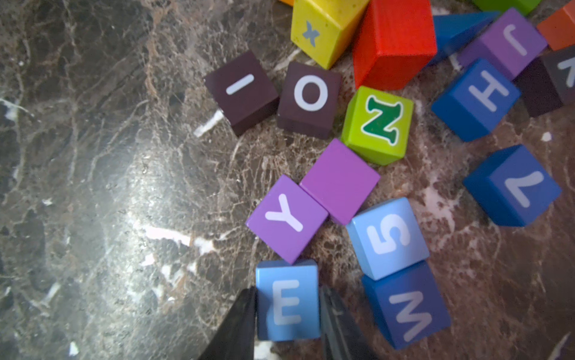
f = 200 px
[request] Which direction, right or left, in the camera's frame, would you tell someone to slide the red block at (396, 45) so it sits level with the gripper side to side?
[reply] left
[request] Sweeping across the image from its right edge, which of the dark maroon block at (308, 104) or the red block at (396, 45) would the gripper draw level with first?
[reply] the red block
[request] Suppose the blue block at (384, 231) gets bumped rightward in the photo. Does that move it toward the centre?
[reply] no
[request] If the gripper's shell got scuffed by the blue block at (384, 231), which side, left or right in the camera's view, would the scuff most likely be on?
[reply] right
